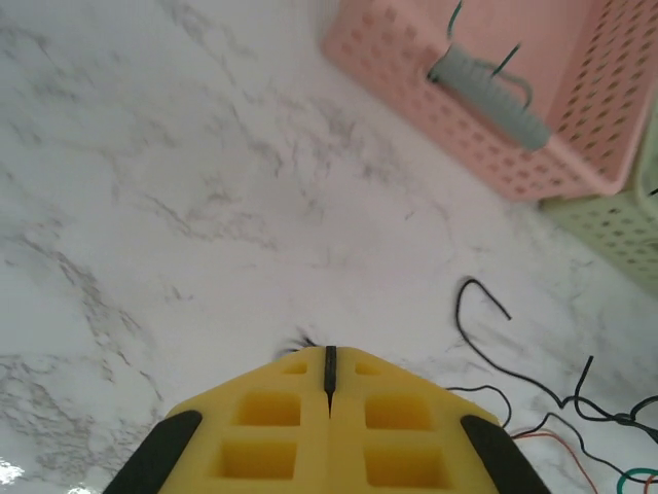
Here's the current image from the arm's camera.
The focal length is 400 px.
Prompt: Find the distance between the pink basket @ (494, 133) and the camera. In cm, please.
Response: 25.1

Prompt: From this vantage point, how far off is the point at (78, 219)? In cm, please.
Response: 21.3

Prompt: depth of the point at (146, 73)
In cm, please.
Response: 23.4

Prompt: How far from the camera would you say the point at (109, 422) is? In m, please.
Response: 0.207

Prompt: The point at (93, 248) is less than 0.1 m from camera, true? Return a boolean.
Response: False

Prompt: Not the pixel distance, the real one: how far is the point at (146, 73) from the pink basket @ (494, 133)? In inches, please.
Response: 8.4

